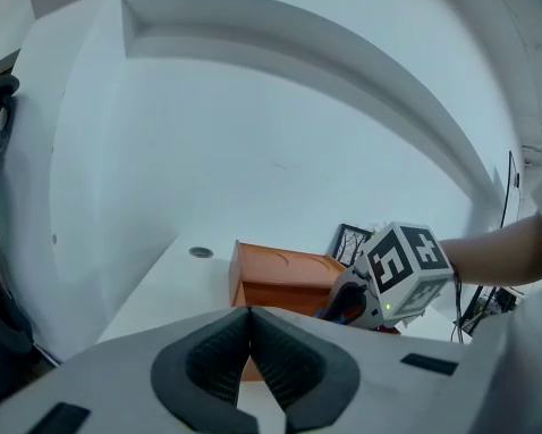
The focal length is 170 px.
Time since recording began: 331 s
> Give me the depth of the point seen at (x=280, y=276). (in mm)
About 334mm.
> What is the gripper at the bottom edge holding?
Nothing visible
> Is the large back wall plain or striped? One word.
Plain
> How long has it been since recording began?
It has been 331 s since recording began.
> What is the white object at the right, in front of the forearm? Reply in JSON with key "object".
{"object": "cube with black and white markers"}
